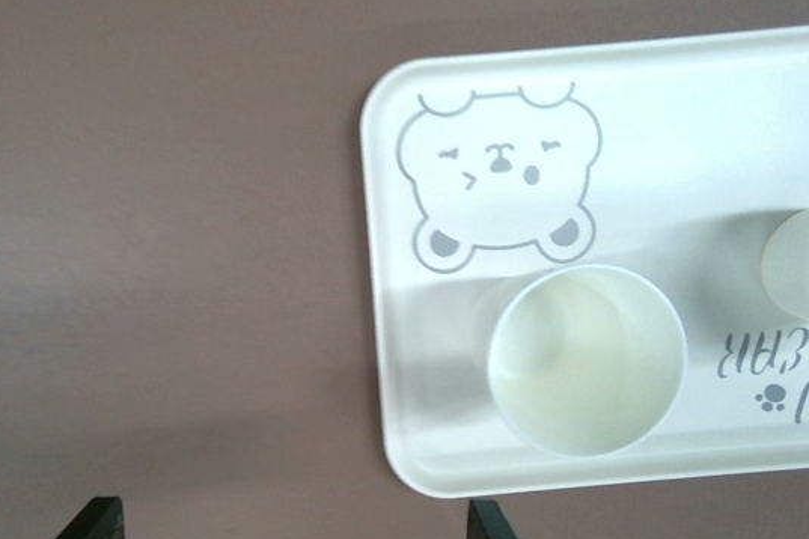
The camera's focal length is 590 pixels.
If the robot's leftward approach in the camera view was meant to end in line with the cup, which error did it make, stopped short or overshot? overshot
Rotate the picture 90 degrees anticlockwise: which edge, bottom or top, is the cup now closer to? top
